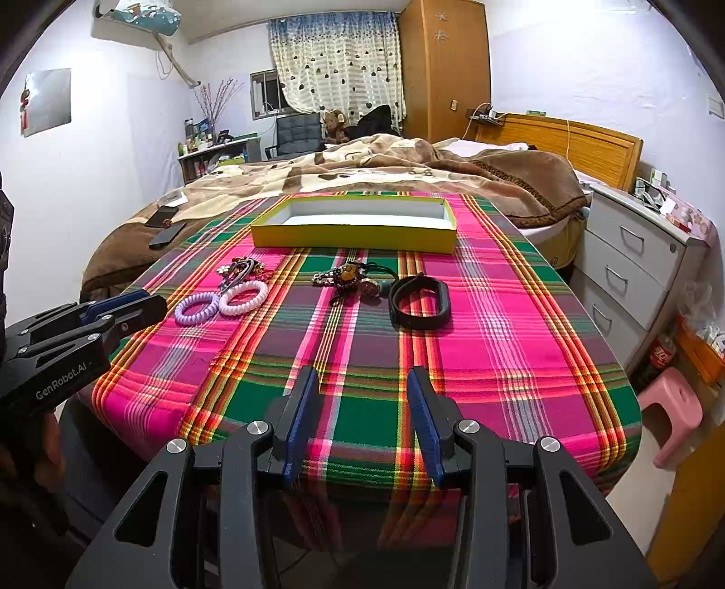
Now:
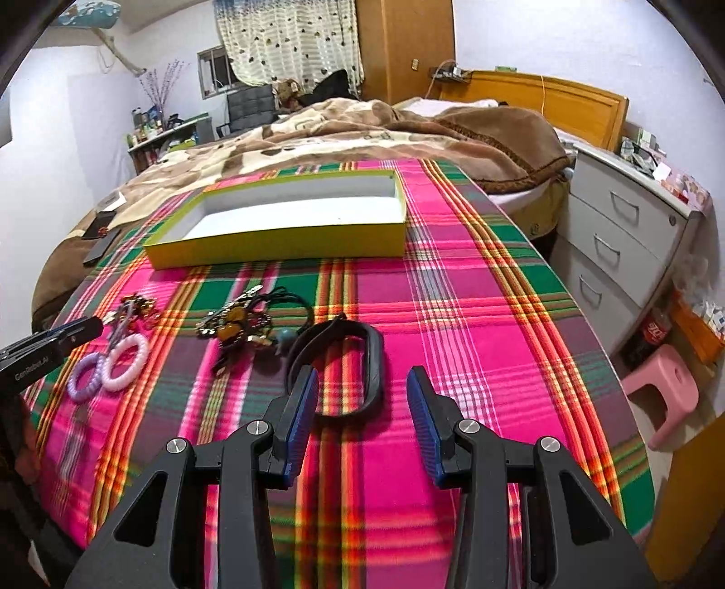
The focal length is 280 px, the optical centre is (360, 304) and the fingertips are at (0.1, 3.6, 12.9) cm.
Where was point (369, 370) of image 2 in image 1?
[441, 300]
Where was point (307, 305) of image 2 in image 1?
[392, 273]
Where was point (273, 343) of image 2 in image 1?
[378, 286]
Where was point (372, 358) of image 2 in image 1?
[442, 294]
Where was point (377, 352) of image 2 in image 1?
[445, 293]
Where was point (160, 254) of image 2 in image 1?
[266, 234]
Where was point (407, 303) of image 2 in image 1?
[457, 277]
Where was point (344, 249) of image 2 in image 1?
[413, 245]
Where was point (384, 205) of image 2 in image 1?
[436, 222]
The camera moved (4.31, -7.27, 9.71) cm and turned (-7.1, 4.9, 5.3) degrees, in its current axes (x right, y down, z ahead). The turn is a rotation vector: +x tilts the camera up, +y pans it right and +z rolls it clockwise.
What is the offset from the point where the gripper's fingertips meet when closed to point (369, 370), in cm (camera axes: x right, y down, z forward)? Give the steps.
In image 1: (441, 300)
Lens distortion: small
Without the rotation = (441, 300) rotated by (7.1, -4.9, -5.3) degrees = (414, 259)
Shift in y = 259 - 370 = -111 px
Pixels from centre = 259 - 304 = -45 px
Depth = (focal length * move down - pixels from centre * move ahead) / shift = (280 * (-7.27) - (-45) * 9.71) / (-111) = (-2035.6 - (-436.95)) / (-111) = -1598.65 / (-111) = 14.4 cm
Right of the camera = (x - centre x) * depth / focal length = (369 - 360) * 14.4 / 280 = 0.5 cm
Down from the camera = (y - centre y) * depth / focal length = (370 - 304) * 14.4 / 280 = 3.4 cm
From the fingertips = (right, down, depth) - fingertips = (0.5, 3.4, 14.4) - (0.1, 3.6, 12.9) = (0.4, -0.2, 1.5) cm
Between the fingers? maybe
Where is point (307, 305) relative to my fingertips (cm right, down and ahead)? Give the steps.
In image 1: (392, 273)
Lens distortion: small
Without the rotation = (392, 273) rotated by (7.1, -4.9, -5.3) degrees = (364, 236)
Shift in y = 236 - 305 = -69 px
Pixels from centre = 236 - 304 = -68 px
Depth = (focal length * move down - pixels from centre * move ahead) / shift = (280 * (-7.27) - (-68) * 9.71) / (-69) = (-2035.6 - (-660.28)) / (-69) = -1375.32 / (-69) = 19.9 cm
Right of the camera = (x - centre x) * depth / focal length = (307 - 360) * 19.9 / 280 = -3.8 cm
Down from the camera = (y - centre y) * depth / focal length = (305 - 304) * 19.9 / 280 = 0.1 cm
From the fingertips = (right, down, depth) - fingertips = (-3.8, 0.1, 19.9) - (0.1, 3.6, 12.9) = (-3.9, -3.5, 7.0) cm
Between the fingers? no
